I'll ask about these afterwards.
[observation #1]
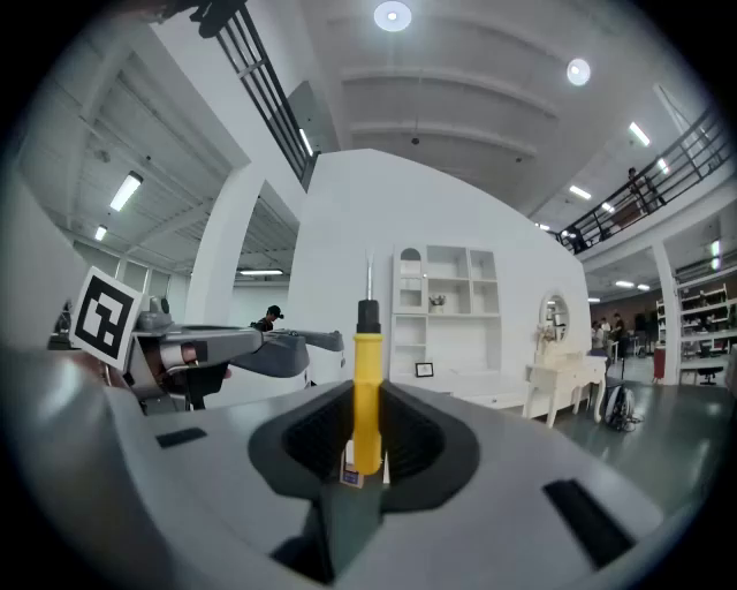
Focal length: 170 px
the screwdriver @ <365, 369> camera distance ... 0.3 feet
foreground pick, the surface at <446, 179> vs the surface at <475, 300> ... The surface at <475, 300>
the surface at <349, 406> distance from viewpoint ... 0.3 feet
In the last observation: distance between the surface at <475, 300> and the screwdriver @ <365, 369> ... 6.0 feet
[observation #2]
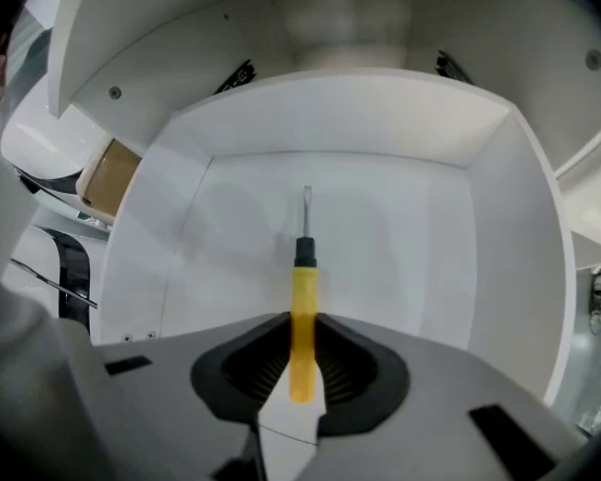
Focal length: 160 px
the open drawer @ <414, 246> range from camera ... 0.4 feet
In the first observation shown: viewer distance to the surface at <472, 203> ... 6.0 feet
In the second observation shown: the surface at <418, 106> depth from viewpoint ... 0.3 feet
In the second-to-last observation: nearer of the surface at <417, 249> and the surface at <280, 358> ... The surface at <280, 358>
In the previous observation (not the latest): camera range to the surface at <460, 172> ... 12.9 feet
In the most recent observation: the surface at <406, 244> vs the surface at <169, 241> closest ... The surface at <406, 244>
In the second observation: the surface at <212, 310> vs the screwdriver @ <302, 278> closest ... The screwdriver @ <302, 278>
